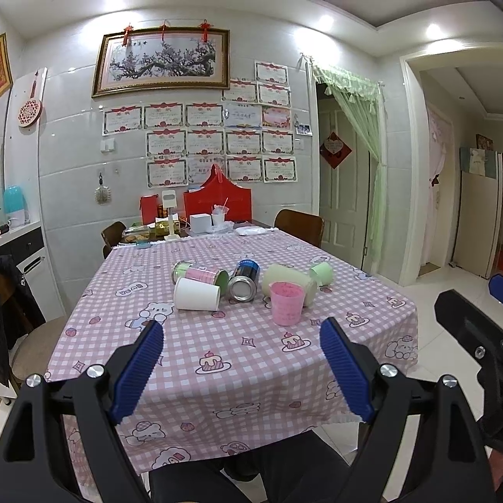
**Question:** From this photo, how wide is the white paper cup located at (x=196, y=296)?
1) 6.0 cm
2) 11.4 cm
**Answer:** 1

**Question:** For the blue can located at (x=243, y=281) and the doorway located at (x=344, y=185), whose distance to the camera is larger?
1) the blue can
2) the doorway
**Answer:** 2

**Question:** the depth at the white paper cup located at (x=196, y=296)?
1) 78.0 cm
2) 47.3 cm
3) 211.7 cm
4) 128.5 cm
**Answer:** 2

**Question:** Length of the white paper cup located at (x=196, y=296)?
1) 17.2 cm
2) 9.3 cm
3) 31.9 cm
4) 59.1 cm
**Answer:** 2

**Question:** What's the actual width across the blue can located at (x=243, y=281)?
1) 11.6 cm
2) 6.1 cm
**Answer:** 2

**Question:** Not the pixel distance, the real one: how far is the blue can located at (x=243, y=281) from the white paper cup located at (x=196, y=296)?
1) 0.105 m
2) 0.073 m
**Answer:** 1

